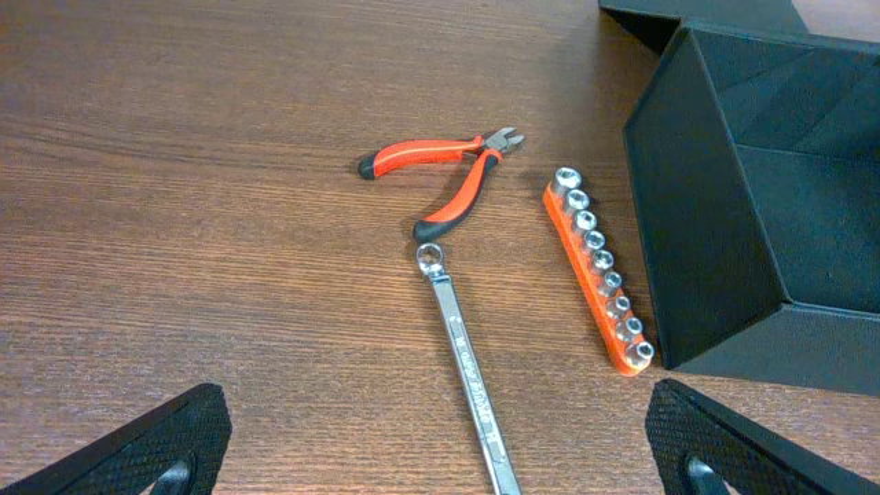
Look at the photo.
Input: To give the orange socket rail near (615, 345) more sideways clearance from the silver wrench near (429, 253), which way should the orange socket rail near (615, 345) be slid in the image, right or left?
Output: right
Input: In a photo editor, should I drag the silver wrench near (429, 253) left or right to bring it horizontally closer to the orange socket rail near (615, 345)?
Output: right
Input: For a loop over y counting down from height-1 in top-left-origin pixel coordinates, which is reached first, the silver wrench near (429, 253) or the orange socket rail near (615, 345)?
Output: the orange socket rail
